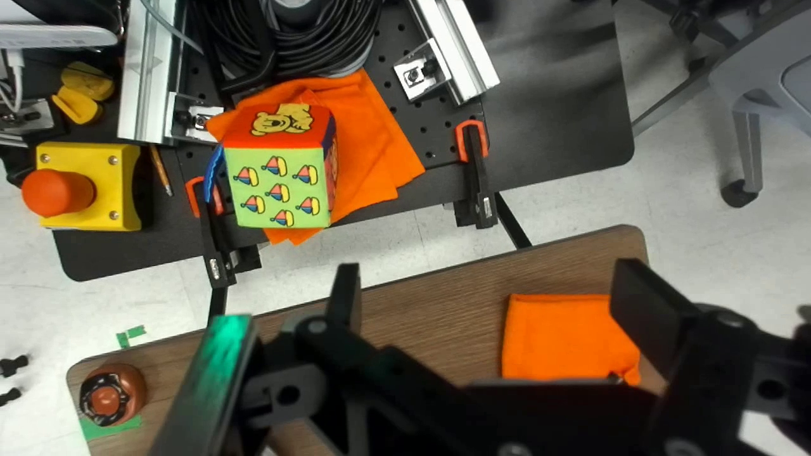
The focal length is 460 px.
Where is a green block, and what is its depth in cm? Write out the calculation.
Position in the image: (277, 181)
Edge pixels: (230, 188), (326, 188)
Span in pixels = 326 - 230 = 96 px
True span ~ 7.8 cm
Depth = focal length * true span / span in pixels = 460 * 7.8 / 96 = 37.4 cm
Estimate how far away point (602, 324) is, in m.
0.482
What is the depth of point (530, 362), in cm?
48.9
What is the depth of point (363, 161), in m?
0.462
